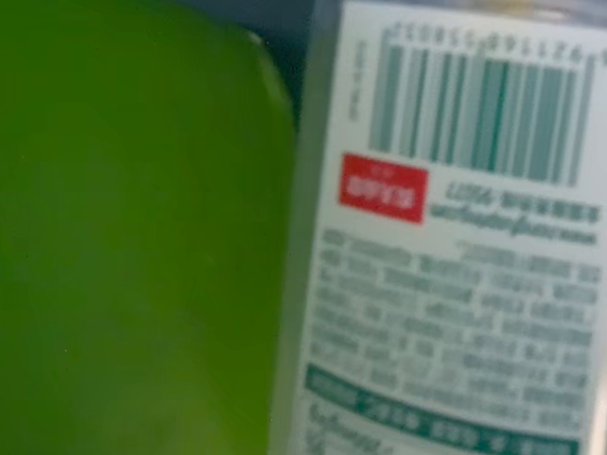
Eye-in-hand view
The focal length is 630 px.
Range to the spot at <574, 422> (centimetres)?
6.9 centimetres.
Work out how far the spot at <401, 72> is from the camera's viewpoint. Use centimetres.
7.5 centimetres.
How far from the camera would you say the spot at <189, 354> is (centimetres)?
12.0 centimetres.
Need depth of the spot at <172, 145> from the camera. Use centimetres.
12.2 centimetres.
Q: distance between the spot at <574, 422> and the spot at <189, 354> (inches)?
2.8 inches.
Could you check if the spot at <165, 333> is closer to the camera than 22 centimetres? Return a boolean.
True
